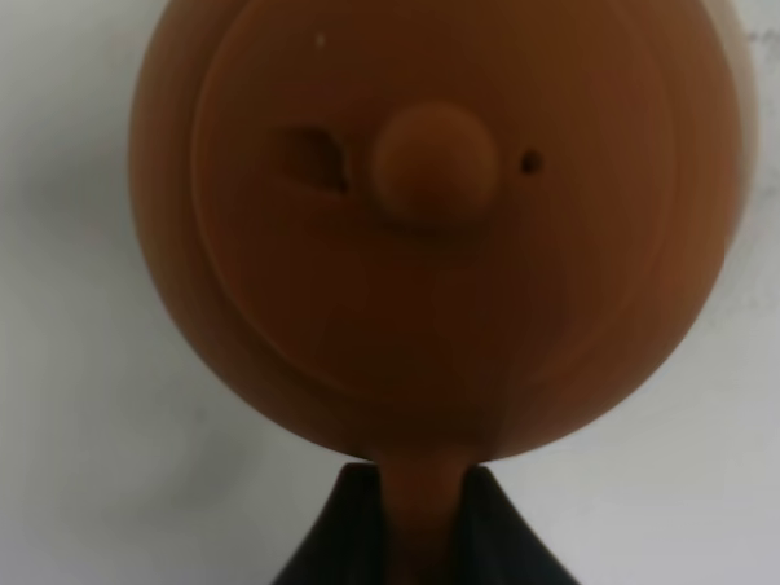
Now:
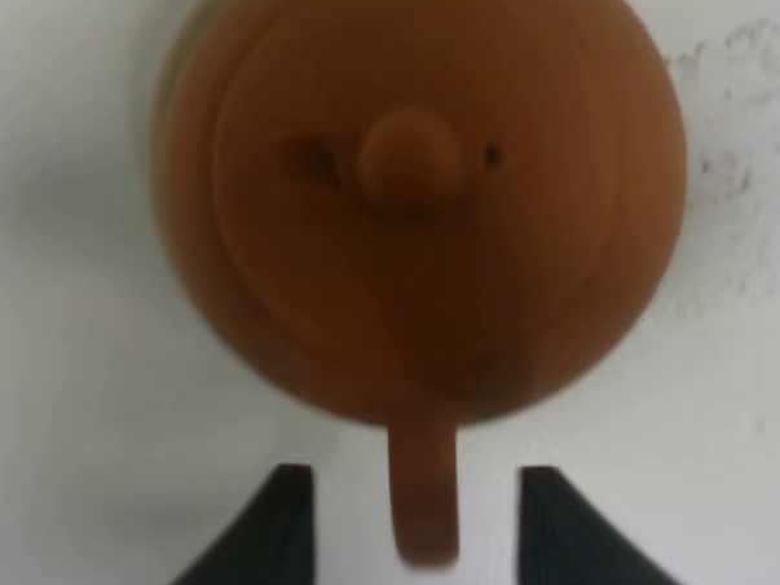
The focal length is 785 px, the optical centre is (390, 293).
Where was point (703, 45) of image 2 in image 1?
out of view
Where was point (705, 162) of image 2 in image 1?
out of view
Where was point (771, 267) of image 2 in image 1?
out of view
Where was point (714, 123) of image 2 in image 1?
out of view
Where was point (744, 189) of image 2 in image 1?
out of view
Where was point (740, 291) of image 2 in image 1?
out of view
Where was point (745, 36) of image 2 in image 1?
out of view
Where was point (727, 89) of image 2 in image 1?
out of view
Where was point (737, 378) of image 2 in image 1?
out of view
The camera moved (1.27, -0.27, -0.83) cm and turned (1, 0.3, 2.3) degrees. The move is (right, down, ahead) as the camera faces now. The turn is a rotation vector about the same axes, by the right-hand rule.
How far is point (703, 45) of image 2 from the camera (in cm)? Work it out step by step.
In image 1: out of view, so can't triangulate
Estimated depth ≈ 19.0 cm
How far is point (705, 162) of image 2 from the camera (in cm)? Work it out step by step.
In image 1: out of view, so can't triangulate
Estimated depth ≈ 19.2 cm
